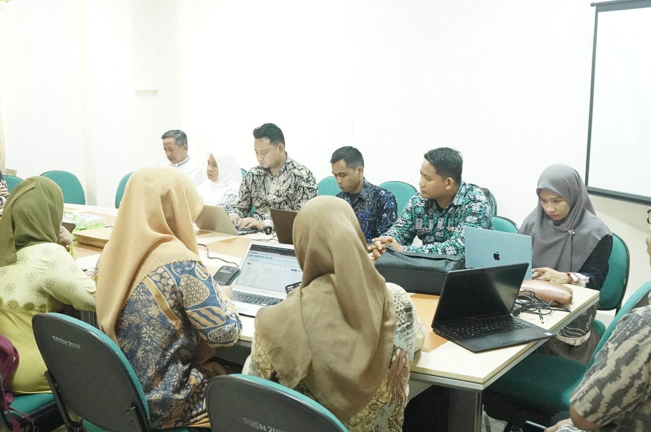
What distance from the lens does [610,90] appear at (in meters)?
3.69

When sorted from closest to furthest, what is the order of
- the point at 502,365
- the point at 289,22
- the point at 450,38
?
the point at 502,365 < the point at 450,38 < the point at 289,22

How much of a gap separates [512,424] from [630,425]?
0.97 m

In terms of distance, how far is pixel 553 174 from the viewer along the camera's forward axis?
2.65 meters

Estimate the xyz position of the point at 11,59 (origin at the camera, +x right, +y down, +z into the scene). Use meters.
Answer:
(-2.71, -1.35, 5.25)

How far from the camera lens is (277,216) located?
8.97 ft

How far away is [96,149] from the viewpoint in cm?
574

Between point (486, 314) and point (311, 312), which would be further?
point (486, 314)

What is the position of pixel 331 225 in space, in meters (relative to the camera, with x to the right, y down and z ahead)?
(0.01, 0.02, 1.50)

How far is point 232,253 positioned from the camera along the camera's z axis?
300 centimetres

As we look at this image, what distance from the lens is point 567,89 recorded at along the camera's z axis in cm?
396

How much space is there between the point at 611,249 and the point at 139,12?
5.21m

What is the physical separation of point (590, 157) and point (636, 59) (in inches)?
24.6

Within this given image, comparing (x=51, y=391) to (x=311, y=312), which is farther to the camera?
(x=51, y=391)

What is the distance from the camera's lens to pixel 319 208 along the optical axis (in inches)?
61.0

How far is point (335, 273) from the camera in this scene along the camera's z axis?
4.85 ft

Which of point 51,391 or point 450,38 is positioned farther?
point 450,38

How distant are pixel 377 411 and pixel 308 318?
0.30m

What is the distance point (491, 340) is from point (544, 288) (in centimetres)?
49

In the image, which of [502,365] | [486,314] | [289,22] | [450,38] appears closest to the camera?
[502,365]

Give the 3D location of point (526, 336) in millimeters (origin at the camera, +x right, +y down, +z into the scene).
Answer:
(621, 375, 1904)

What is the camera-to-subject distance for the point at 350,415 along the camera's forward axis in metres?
1.47

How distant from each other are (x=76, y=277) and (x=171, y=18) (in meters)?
4.62
